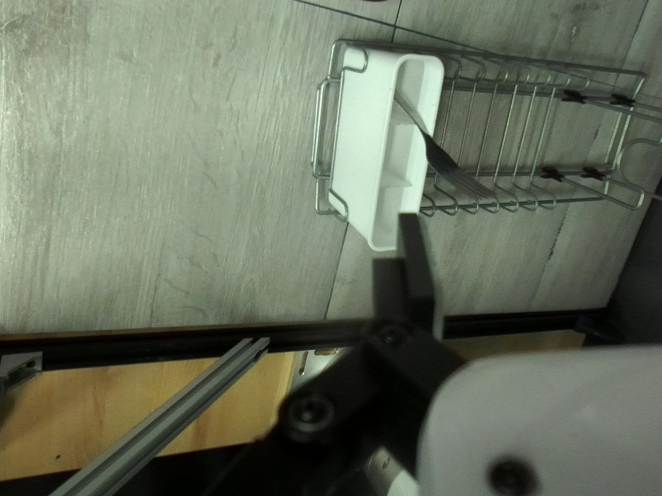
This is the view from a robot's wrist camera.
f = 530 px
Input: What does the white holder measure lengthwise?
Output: around 14.9 cm
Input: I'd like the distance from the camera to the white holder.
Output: around 40.9 cm
